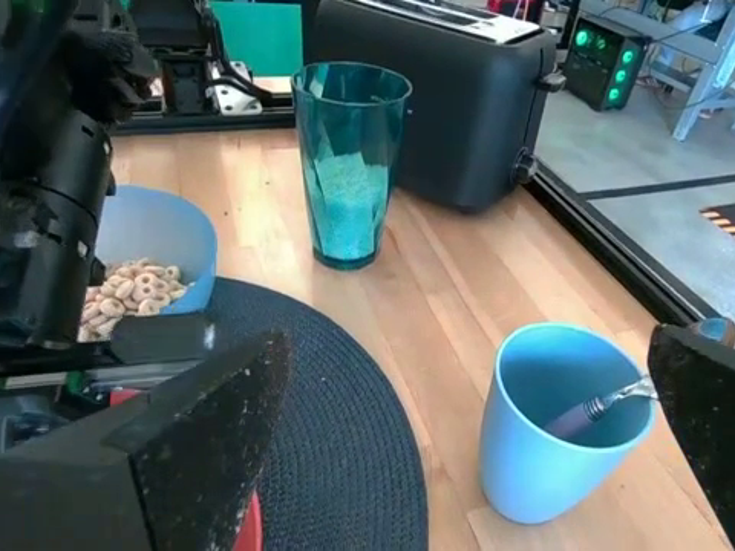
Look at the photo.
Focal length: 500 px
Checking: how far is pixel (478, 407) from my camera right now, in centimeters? roughly 33.9 cm
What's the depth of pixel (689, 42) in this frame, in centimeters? roughly 274.1 cm
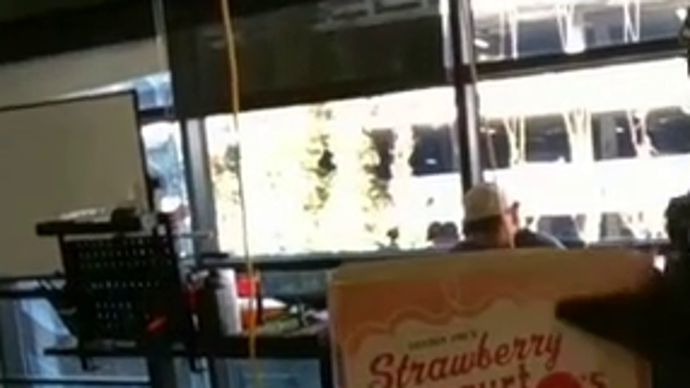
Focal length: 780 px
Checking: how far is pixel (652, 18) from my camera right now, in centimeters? roughly 321.3 cm
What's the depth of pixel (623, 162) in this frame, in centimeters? roughly 326.2 cm
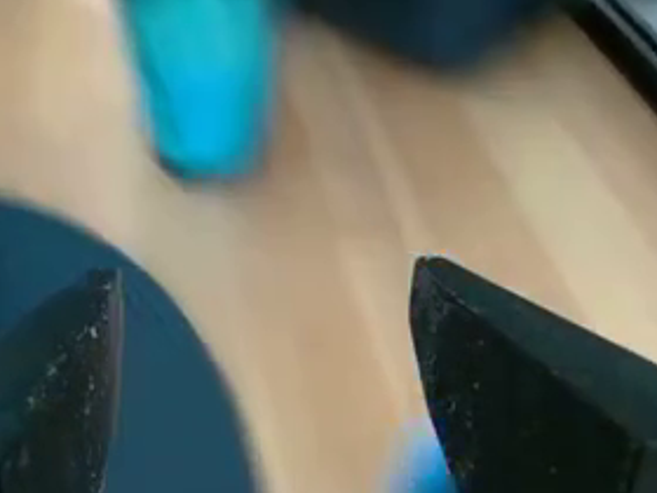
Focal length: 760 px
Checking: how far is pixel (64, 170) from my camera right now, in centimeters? roughly 37.9 cm
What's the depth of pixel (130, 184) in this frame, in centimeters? roughly 37.7 cm
